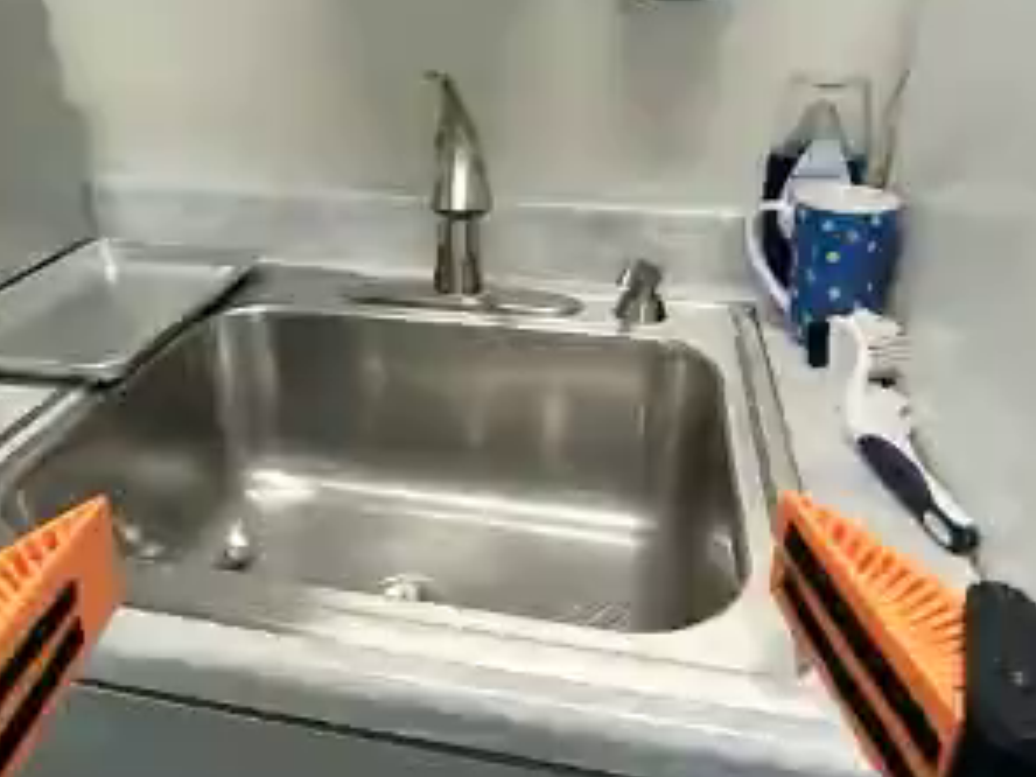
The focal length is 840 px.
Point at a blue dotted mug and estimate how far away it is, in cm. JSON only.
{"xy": [845, 225], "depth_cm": 75.4}
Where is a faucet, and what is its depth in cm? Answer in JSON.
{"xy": [463, 187], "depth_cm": 67.2}
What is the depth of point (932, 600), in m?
0.141
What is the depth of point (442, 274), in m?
0.902
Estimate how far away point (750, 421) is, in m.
0.698
